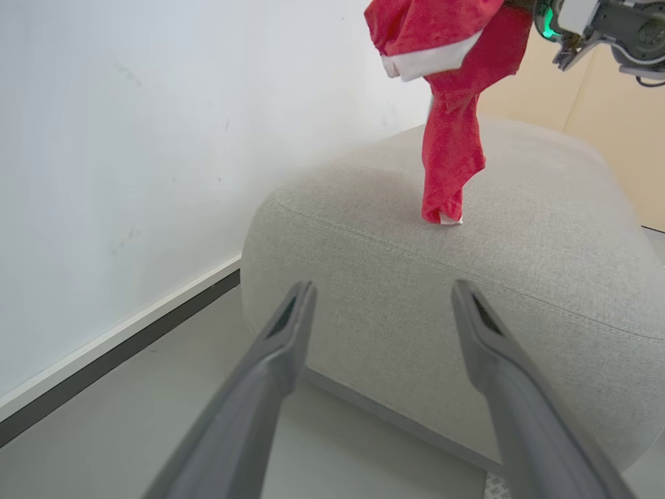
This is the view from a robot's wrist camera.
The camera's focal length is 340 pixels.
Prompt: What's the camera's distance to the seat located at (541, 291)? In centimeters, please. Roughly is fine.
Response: 32 cm

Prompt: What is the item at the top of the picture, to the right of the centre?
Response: It is a red piece of fabric with white trim, possibly a garment or a festive hat.

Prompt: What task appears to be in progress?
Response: A robot arm appears to be lifting a red cloth item from the grey seat or placing it there.

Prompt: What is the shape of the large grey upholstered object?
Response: A block with rounded edges

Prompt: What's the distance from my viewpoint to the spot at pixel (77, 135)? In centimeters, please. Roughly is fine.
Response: 45 cm

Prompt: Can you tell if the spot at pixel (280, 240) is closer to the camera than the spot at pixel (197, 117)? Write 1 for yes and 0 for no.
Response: 1

